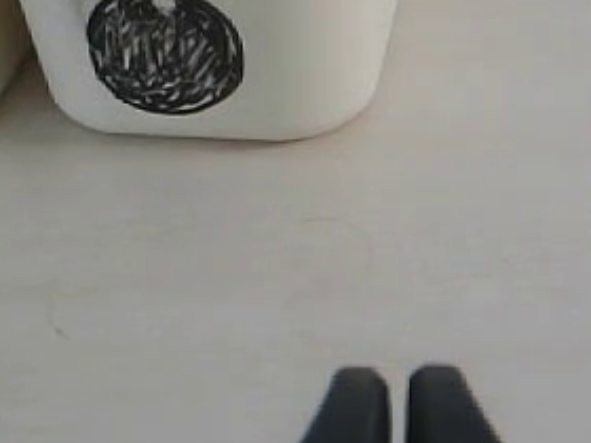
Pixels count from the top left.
am i right that the point at (357, 315) is further from camera than the point at (490, 17)
(yes/no)
No
How far off is the point at (1, 72) from whoever took this picture? I need it in m.
About 0.519m
Tell me how far into the scene the point at (24, 281) sits, measured from the camera. I need it in m.
About 0.421m
